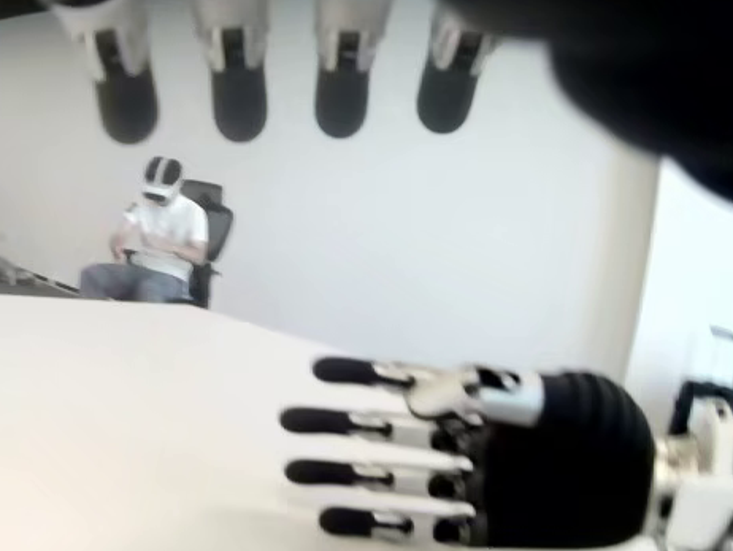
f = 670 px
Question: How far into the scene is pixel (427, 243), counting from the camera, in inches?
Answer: 133.3in.

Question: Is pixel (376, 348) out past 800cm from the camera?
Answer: Nope.

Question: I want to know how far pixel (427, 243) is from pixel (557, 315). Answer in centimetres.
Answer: 75.4cm.

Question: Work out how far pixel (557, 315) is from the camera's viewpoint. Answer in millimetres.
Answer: 3187mm.

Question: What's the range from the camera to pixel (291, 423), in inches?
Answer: 11.0in.

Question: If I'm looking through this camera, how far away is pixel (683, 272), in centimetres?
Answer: 288.3cm.

